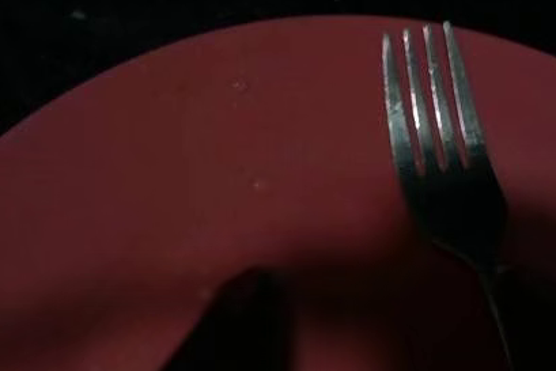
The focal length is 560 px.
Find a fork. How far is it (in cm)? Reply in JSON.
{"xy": [452, 190], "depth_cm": 11.0}
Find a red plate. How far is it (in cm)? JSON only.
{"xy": [229, 152], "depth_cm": 11.1}
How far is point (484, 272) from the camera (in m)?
0.105
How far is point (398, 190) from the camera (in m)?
0.111
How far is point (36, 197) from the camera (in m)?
0.101
